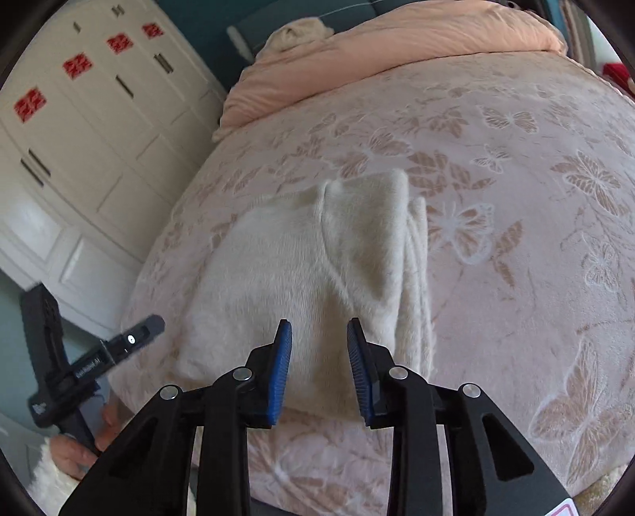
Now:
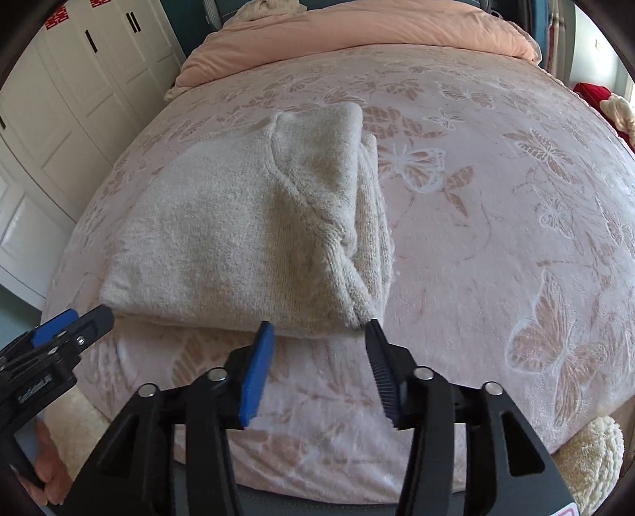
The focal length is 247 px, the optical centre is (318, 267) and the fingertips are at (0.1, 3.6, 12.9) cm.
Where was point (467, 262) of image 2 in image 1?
[508, 340]
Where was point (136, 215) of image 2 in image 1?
[203, 301]
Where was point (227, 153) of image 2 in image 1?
[280, 238]
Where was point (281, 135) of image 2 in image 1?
[330, 217]
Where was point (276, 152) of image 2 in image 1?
[326, 240]
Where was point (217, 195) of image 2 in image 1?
[275, 291]
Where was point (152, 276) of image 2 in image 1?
[225, 359]
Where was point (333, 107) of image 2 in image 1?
[378, 178]
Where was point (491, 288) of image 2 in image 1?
[527, 365]
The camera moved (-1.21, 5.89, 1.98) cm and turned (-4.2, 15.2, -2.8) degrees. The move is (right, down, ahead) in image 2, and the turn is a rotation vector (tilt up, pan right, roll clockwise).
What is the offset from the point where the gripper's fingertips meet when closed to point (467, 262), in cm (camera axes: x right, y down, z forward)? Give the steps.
In image 1: (508, 340)
Lens distortion: too large to triangulate
Depth by eye ≈ 17.4 cm
Right of the camera ≈ 12.1 cm
Down from the camera ≈ -0.4 cm
Offset = (right, down, depth) - fingertips = (12.1, -0.4, 17.4) - (0.1, 3.6, 12.9) = (12.0, -4.0, 4.5) cm
Is that point where the fingertips would close? no
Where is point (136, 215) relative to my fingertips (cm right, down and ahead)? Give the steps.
In image 1: (203, 301)
Lens distortion: too large to triangulate
Depth by eye ≈ 17.5 cm
Right of the camera ≈ -16.4 cm
Down from the camera ≈ -4.7 cm
Offset = (right, down, depth) - fingertips = (-16.4, -4.7, 17.5) - (0.1, 3.6, 12.9) = (-16.5, -8.3, 4.6) cm
Is that point where the fingertips would close? no
